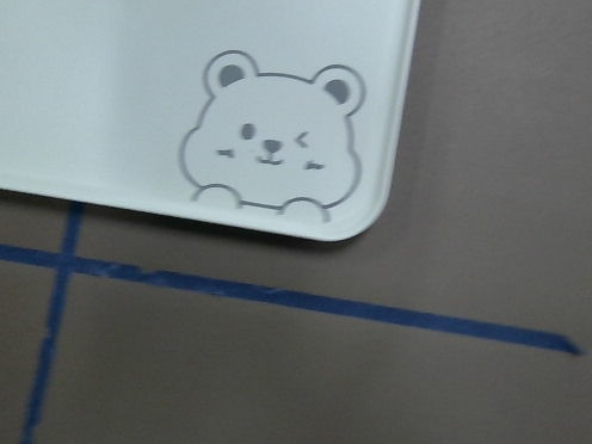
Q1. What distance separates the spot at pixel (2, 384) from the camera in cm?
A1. It's 35.7 centimetres away.

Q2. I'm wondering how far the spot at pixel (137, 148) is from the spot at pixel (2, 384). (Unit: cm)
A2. About 17.2 centimetres.

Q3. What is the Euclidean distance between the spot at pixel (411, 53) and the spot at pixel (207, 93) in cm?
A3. That's roughly 13.4 centimetres.

